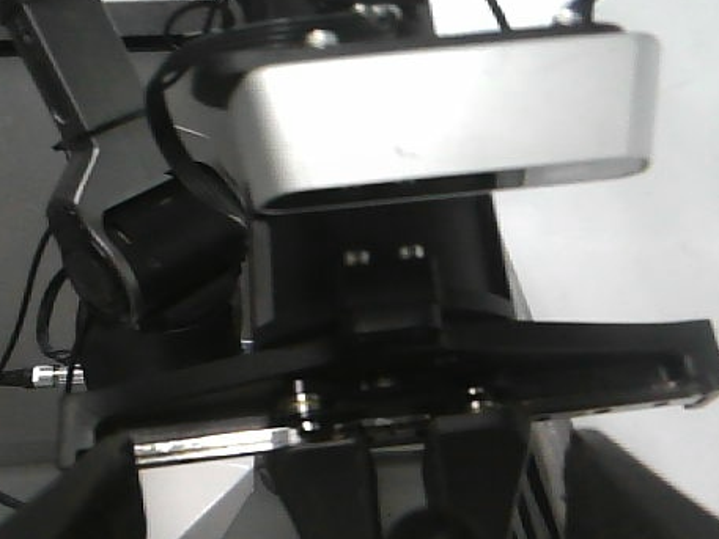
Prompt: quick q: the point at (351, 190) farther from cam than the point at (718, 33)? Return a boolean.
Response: False

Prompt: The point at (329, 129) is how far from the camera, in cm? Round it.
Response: 12 centimeters or so.

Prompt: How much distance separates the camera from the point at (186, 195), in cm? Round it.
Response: It's about 42 centimeters away.

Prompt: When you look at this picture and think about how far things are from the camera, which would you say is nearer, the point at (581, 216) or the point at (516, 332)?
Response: The point at (516, 332).

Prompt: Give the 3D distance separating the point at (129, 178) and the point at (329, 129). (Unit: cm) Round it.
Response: Somewhere around 31 centimeters.

